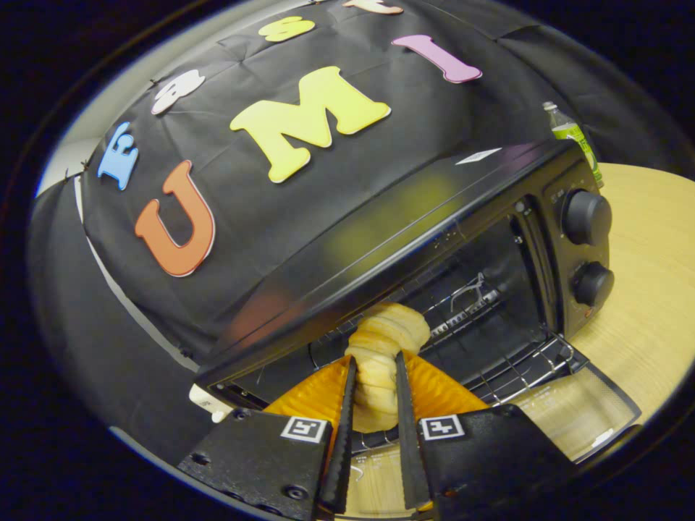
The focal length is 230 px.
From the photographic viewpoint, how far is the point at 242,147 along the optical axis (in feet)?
1.58

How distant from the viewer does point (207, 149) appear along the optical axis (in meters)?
0.47

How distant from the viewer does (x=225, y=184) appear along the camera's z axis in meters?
0.50

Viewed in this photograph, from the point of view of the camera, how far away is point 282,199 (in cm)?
51.1

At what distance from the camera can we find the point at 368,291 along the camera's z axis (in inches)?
3.81

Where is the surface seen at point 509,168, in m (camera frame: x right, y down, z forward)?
(0.081, -0.056, 0.089)

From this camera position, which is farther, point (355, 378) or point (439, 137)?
point (439, 137)

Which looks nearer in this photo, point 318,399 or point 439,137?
point 318,399

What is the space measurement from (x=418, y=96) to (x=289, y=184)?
1.430ft

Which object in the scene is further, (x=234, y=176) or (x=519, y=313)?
(x=234, y=176)

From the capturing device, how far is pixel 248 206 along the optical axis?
510 millimetres

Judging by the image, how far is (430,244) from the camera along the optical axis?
0.09 metres

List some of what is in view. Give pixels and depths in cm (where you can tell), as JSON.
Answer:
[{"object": "tabletop", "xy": [659, 275]}, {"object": "toaster oven", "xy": [413, 217]}, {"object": "wire rack", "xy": [471, 304]}, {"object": "bread roll", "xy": [384, 347], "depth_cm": 12.9}, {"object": "lowered door", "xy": [580, 412]}]

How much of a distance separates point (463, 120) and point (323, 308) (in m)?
0.67

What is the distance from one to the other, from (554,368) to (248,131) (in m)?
0.75

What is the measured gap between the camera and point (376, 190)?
508mm

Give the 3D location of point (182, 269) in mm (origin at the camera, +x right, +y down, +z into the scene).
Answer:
(-468, 26, 530)

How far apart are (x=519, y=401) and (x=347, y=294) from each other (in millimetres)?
185
